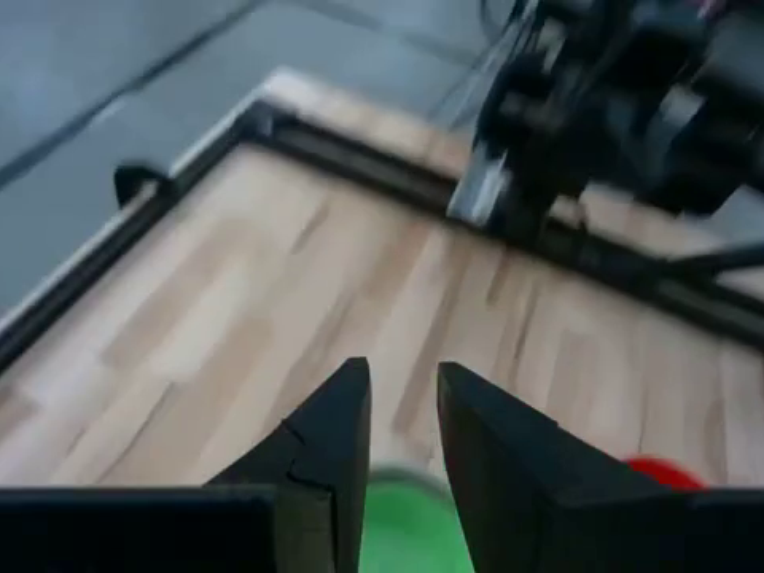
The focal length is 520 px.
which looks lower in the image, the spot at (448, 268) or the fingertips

the fingertips

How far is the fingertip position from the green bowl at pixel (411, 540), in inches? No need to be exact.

roughly 14 inches

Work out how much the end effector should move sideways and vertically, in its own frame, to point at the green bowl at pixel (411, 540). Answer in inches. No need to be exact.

1 inch to the right; 10 inches down

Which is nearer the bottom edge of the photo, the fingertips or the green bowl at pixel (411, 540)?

the green bowl at pixel (411, 540)

